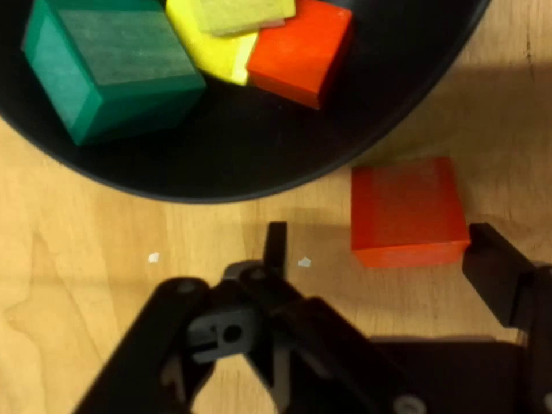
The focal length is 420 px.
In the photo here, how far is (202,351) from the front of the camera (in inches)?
4.45

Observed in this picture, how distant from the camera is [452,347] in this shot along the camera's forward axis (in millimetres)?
91

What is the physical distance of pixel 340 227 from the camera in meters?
0.187

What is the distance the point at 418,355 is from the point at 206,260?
0.449 feet

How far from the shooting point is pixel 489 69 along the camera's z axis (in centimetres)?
15.5

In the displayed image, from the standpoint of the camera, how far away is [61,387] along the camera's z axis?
0.257 metres

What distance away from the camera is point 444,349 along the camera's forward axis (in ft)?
0.296

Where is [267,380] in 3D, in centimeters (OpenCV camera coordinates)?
(-0.2, 4.5, 11.0)

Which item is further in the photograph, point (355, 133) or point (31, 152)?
point (31, 152)

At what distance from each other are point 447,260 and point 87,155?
0.420ft

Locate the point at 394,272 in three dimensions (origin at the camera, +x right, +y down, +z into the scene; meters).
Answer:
(0.053, 0.030, 0.186)

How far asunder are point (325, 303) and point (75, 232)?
17.0 cm

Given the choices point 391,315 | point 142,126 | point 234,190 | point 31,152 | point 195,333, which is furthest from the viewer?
point 31,152

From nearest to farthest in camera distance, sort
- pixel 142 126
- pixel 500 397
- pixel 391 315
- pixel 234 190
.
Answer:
pixel 500 397, pixel 234 190, pixel 142 126, pixel 391 315

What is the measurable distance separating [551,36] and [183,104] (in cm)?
13.6

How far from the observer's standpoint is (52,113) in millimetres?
141

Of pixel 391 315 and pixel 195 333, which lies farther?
pixel 391 315

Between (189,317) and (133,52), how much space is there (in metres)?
0.086

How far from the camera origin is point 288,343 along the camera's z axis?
93mm

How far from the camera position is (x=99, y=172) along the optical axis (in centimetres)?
13.5

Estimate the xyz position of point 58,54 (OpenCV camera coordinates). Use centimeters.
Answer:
(-6.3, -4.4, 12.9)

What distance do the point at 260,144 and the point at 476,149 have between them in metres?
0.086
